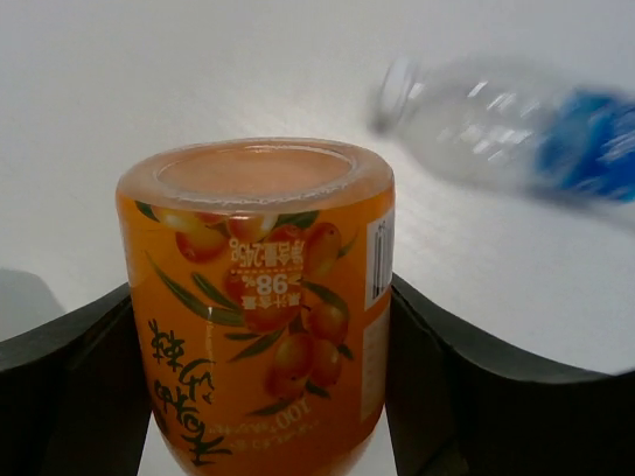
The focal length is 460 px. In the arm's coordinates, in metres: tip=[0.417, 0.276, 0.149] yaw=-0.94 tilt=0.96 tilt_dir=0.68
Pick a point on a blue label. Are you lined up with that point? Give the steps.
Blue label: at (607, 148)
Going straight down, the gripper lands at: (272, 275)
Gap right in the picture ≈ 0.161 m
Gap up in the picture ≈ 0.063 m
Picture right, in the arm's axes = (cos(yaw), sin(yaw)) = (cos(-0.94), sin(-0.94)) = (0.590, -0.808)
Picture up, in the arm's axes = (-sin(yaw), cos(yaw)) = (0.808, 0.590)
Move = gap right · picture right + gap up · picture up = 0.161 · (0.590, -0.808) + 0.063 · (0.808, 0.590) = (0.146, -0.093) m
Target = tip + move = (0.417, 0.276) + (0.146, -0.093) = (0.563, 0.183) m
Length of the move = √(0.146² + (-0.093)²) = 0.173 m
Lined up (within 0.02 m)? 0.173 ≥ 0.02, so no
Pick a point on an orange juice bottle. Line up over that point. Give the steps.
Orange juice bottle: at (259, 324)
Going straight down, the gripper lands at: (272, 275)
Gap right in the picture ≈ 0.004 m
Gap up in the picture ≈ -0.007 m
Picture right, in the arm's axes = (cos(yaw), sin(yaw)) = (cos(-0.94), sin(-0.94)) = (0.590, -0.808)
Picture up, in the arm's axes = (-sin(yaw), cos(yaw)) = (0.808, 0.590)
Move = gap right · picture right + gap up · picture up = 0.004 · (0.590, -0.808) + (-0.007) · (0.808, 0.590) = (-0.003, -0.007) m
Target = tip + move = (0.417, 0.276) + (-0.003, -0.007) = (0.414, 0.269) m
Length of the move = √((-0.003)² + (-0.007)²) = 0.008 m
Lined up before moving (within 0.02 m)? 0.008 < 0.02, so yes
